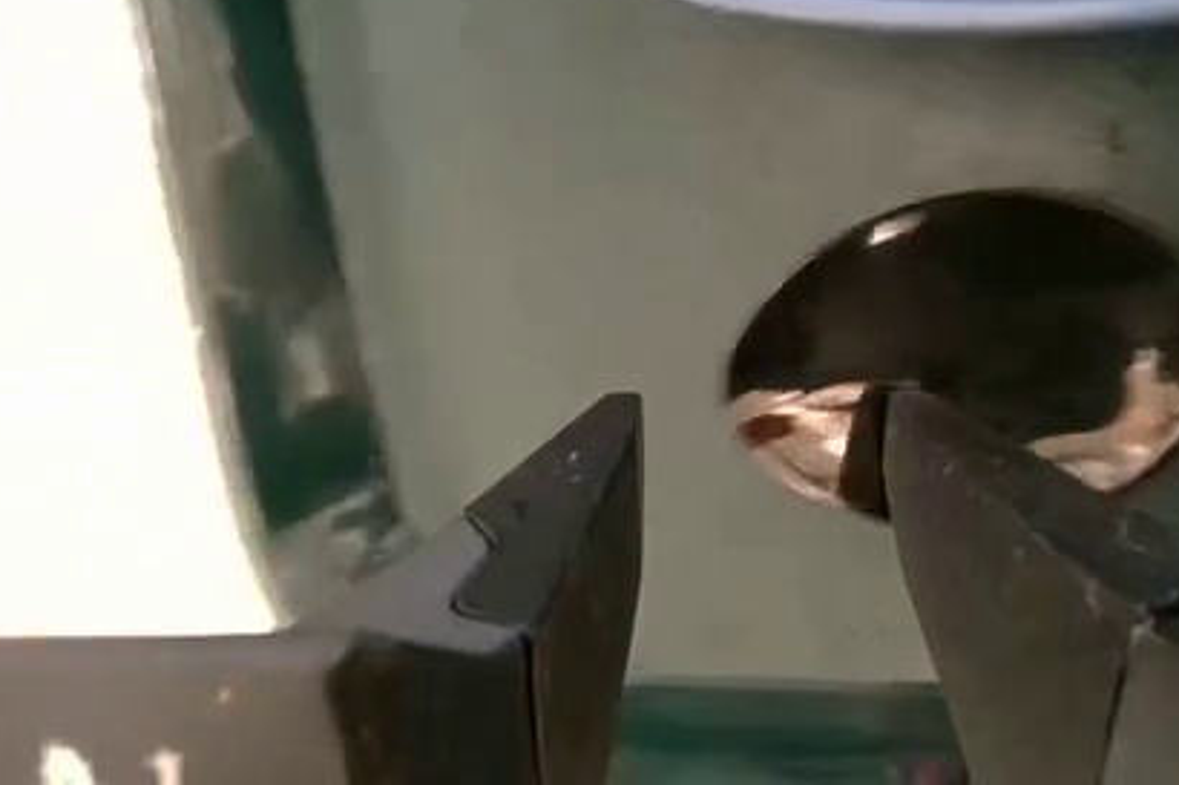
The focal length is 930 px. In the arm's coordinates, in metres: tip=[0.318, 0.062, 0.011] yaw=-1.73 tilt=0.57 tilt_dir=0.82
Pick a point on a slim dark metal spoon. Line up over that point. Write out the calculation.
Slim dark metal spoon: pixel (1007, 337)
Spot straight below the gripper: (845, 408)
Offset right in the picture ≈ 0.022 m
Offset up in the picture ≈ 0.011 m
Picture right, in the arm's axes = (cos(yaw), sin(yaw)) = (cos(-1.73), sin(-1.73)) = (-0.159, -0.987)
Picture up, in the arm's axes = (-sin(yaw), cos(yaw)) = (0.987, -0.159)
Move = offset right * picture right + offset up * picture up = 0.022 * (-0.159, -0.987) + 0.011 * (0.987, -0.159) = (0.007, -0.023) m
Goal = tip + move = (0.318, 0.062) + (0.007, -0.023) = (0.325, 0.039) m
Distance to move = sqrt(0.007^2 + (-0.023)^2) = 0.024 m
Lined up to begin with (within 0.02 m)? 0.024 >= 0.02, so no
